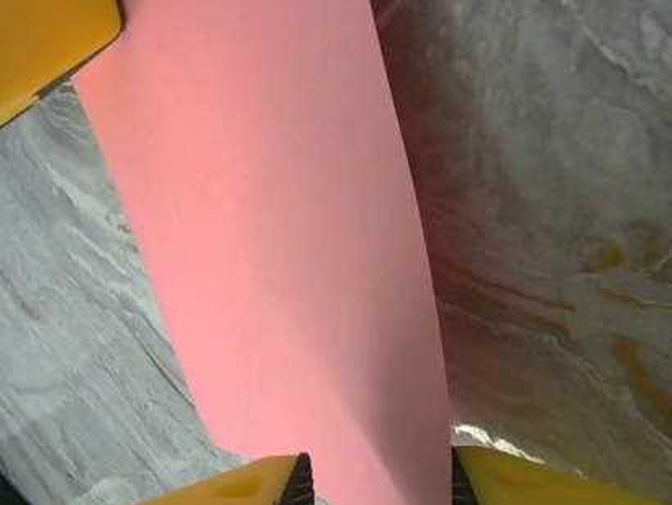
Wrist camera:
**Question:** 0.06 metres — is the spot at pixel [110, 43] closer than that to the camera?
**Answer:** No.

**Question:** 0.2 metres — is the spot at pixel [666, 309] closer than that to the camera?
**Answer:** Yes.

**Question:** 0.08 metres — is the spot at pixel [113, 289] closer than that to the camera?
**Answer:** No.

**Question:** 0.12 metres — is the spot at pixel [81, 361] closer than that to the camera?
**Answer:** No.

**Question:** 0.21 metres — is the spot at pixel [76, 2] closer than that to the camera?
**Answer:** Yes.

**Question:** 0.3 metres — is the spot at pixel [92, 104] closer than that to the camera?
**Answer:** Yes.

